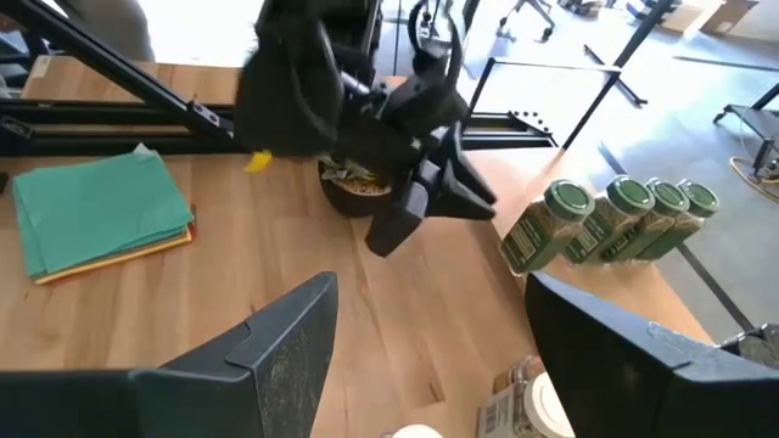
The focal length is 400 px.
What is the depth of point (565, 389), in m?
0.09
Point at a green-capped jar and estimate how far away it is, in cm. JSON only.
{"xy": [626, 200], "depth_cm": 37.7}
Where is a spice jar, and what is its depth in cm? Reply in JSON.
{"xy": [704, 202], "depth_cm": 39.8}
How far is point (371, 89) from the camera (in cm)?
30.2
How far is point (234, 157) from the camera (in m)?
0.49
